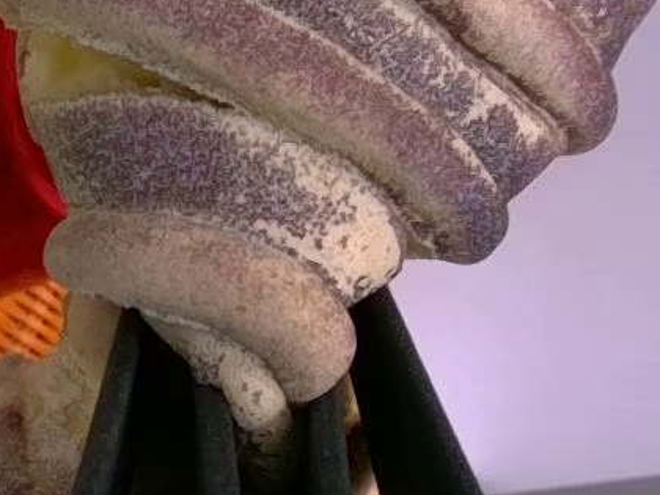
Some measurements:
| farther from camera (the point at (47, 197) vs the point at (495, 16)) | point at (47, 197) |
| the point at (557, 481) depth from viewpoint (millimetres) | 529 |
| the point at (447, 216) distance from lens (millimetres) | 99 |
| straight-line distance the point at (495, 16) to the point at (47, 197) (millimetres) | 115 |
| the point at (286, 203) distance to camera (millimetres) | 93 |
| the point at (263, 140) distance to camera (millimetres) | 92 |
